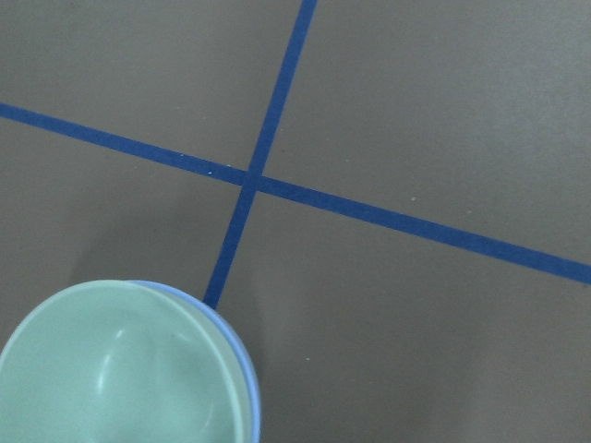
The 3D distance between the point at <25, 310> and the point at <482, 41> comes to 0.336 m.
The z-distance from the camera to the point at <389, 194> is 0.252 m.
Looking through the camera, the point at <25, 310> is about 0.281 m away.
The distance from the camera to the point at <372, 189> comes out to 0.254 m.
